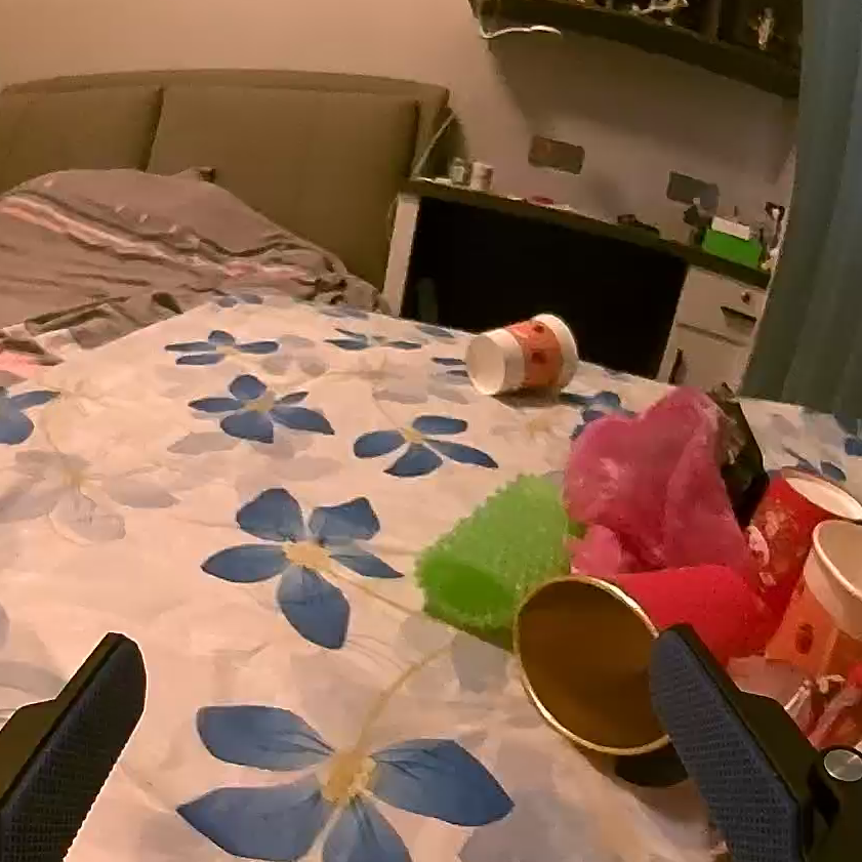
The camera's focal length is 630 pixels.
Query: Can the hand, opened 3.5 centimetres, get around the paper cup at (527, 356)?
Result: Nope.
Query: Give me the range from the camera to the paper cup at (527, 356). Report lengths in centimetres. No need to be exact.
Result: 53 centimetres.
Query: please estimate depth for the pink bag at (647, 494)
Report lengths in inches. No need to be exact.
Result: 11 inches.
